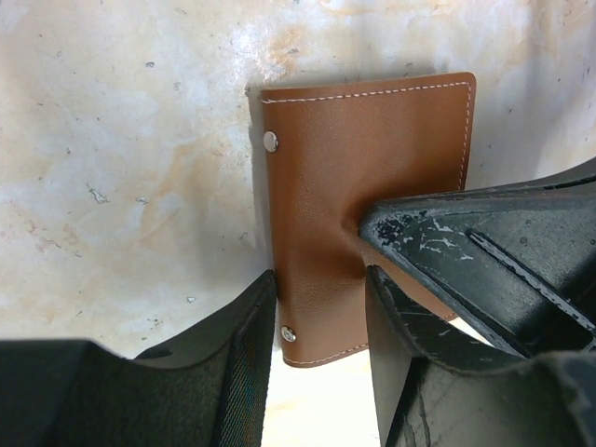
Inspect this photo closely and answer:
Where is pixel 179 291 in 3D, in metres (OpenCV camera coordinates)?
(-0.041, 0.024, 0.141)

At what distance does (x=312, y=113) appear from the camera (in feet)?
0.408

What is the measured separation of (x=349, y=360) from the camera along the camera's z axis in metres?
0.188

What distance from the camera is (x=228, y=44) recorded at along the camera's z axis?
4.70 inches

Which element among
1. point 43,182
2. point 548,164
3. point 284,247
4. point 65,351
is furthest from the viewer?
point 548,164

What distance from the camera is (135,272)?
0.132 m

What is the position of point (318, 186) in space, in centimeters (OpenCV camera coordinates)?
(0.7, -1.2, 13.3)

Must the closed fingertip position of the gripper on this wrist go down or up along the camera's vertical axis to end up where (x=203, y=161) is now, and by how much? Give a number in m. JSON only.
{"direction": "up", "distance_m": 0.039}

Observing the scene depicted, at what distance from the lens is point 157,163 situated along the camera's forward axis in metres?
0.123

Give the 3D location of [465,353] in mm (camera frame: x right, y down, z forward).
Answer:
(30, 24, 71)

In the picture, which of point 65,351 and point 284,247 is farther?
point 284,247

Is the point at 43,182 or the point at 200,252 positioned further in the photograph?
the point at 200,252

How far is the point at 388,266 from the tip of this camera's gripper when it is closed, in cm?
2.8

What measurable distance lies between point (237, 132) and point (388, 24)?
0.214 ft

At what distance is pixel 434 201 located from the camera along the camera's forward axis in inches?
5.17

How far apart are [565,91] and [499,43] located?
0.055 m

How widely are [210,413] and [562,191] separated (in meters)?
0.123

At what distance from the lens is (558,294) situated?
126mm

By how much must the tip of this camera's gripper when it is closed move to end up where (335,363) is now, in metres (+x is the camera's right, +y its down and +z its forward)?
(0.009, 0.045, 0.036)

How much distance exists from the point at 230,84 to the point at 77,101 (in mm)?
42

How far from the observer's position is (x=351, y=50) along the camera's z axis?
0.443 ft

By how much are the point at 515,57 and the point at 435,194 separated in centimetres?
7.9

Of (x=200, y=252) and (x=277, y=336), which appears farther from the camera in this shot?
(x=277, y=336)

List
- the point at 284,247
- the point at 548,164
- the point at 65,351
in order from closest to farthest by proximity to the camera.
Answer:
the point at 65,351 < the point at 284,247 < the point at 548,164

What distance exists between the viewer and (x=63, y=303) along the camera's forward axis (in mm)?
126

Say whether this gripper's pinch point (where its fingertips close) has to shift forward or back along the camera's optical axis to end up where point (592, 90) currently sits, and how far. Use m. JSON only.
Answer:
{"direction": "forward", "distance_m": 0.045}

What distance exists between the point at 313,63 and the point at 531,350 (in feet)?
0.392
